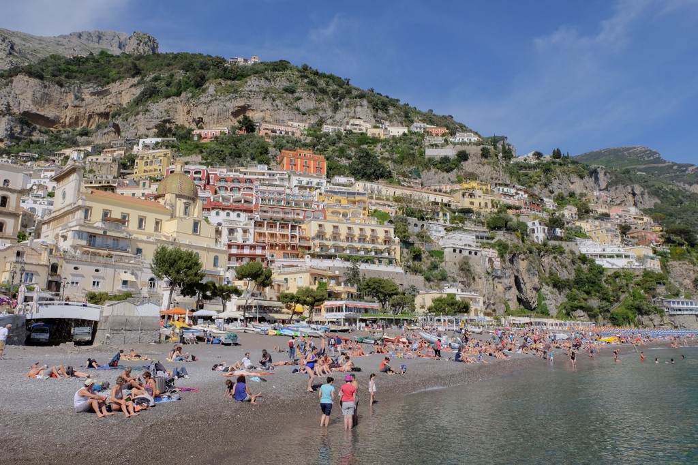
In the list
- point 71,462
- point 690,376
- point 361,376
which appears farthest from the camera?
point 690,376

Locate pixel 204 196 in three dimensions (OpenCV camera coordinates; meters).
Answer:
(-20.87, -5.26, 74.88)

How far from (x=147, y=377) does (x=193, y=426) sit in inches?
91.1

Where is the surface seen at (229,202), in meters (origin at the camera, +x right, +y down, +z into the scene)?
(-17.05, -4.23, 74.06)

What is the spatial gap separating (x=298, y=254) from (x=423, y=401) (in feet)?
156

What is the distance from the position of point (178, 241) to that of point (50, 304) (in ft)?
68.3

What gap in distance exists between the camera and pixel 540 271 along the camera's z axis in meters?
73.9

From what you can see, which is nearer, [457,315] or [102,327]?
[102,327]

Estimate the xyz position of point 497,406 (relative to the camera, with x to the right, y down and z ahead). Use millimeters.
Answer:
(5128, 5997, 17891)

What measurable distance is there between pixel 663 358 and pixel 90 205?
45034 millimetres

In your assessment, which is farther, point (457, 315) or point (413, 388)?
point (457, 315)

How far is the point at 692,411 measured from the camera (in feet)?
60.1

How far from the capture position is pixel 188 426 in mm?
11289

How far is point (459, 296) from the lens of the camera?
60.6m

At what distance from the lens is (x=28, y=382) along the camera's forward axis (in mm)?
12977

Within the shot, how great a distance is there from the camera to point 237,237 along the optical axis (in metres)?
64.5

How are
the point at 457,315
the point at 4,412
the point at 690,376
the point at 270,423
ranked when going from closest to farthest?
the point at 4,412, the point at 270,423, the point at 690,376, the point at 457,315

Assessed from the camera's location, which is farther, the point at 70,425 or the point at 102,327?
the point at 102,327

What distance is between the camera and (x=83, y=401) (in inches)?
424

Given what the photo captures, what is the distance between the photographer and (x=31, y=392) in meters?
11.9

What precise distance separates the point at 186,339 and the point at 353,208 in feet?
174

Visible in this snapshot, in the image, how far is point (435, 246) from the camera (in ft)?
235

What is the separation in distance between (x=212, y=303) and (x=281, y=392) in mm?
26656
